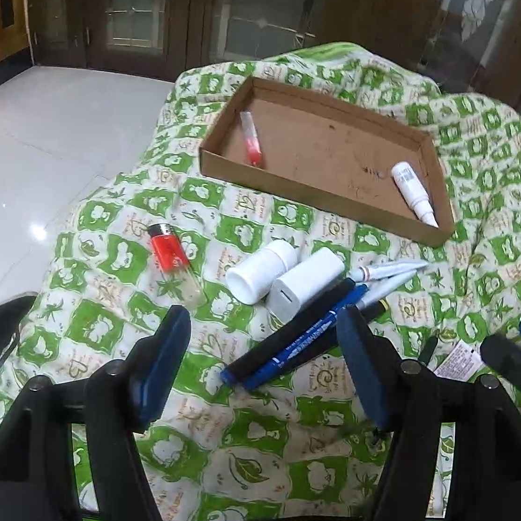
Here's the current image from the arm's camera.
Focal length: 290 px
Moving the red lighter toward the white charger block at (305, 284): is that a move to the left or to the right in this view?
(A) left
(B) right
(B)
Hey, can you tell me if the white pill bottle is narrower than 6 cm?
(A) No
(B) Yes
(B)
Given the shallow cardboard tray at (427, 141), is the red-tipped tube left or right of it in the image?
(A) right
(B) left
(B)
Which way does the shallow cardboard tray at (427, 141) need to move relative to the camera to reach the red lighter, farther or closer?
(A) closer
(B) farther
(A)
Keeping the cloth at (277, 443) where it is, which way must the red lighter be moved to reach it, right or left?
(A) left
(B) right
(B)
The red lighter is where the white pill bottle has to end up. Which way does it move, left or right?
(A) right
(B) left
(B)
